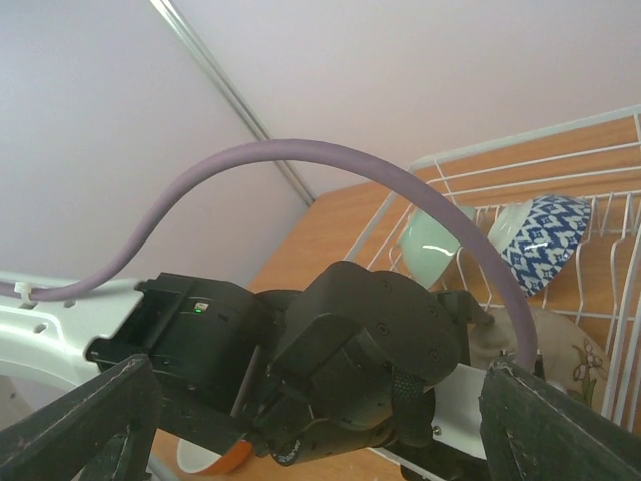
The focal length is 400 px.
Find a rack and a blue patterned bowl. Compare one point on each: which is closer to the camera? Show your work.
Rack: at (591, 159), depth ≈ 54.2 cm
Blue patterned bowl: at (535, 234), depth ≈ 36.1 cm
Compare the depths: 36.1 < 54.2
Closer to the camera: blue patterned bowl
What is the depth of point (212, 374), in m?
0.187
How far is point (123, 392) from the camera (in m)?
0.076
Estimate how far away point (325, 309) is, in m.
0.159
